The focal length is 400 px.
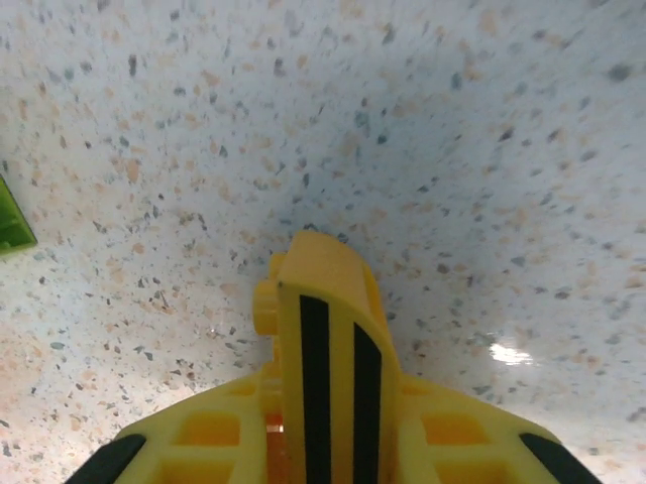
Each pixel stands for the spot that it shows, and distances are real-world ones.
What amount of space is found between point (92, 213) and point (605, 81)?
0.12m

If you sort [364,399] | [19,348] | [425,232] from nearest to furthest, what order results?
[364,399] < [425,232] < [19,348]

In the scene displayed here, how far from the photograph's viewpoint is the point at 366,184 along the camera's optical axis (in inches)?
3.53

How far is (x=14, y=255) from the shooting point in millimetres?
109

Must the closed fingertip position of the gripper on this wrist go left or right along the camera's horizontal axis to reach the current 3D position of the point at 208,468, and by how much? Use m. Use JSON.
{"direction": "left", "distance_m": 0.018}

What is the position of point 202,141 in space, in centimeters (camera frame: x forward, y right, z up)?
(9.3, -2.9, 2.5)

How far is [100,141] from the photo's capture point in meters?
0.10

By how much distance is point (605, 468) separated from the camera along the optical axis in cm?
9.7

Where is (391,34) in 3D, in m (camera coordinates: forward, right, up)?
(0.082, 0.014, 0.044)

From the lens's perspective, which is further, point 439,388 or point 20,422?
point 20,422

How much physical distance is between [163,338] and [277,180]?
0.06 metres

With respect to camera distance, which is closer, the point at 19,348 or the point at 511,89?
the point at 511,89

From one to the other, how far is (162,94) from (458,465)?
96 mm

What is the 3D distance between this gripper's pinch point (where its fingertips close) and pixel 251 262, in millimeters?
37

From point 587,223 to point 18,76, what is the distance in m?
0.14

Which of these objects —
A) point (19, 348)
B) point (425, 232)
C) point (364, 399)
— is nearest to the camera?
point (364, 399)

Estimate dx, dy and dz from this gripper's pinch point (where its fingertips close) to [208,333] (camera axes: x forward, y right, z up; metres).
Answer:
(0.013, -0.032, 0.011)

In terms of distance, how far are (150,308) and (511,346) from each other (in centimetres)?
9.3

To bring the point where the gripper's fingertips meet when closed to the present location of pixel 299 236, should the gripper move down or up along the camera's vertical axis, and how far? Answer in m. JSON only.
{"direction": "up", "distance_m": 0.037}

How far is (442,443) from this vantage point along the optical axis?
2.72 inches

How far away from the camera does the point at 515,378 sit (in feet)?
0.31

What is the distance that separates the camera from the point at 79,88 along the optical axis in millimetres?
95

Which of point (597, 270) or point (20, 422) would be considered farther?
point (20, 422)

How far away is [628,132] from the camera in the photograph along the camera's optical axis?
0.08 m

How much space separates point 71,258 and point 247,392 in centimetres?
6.6

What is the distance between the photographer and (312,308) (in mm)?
63

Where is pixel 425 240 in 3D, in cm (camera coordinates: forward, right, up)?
(9.1, 2.3, 0.1)
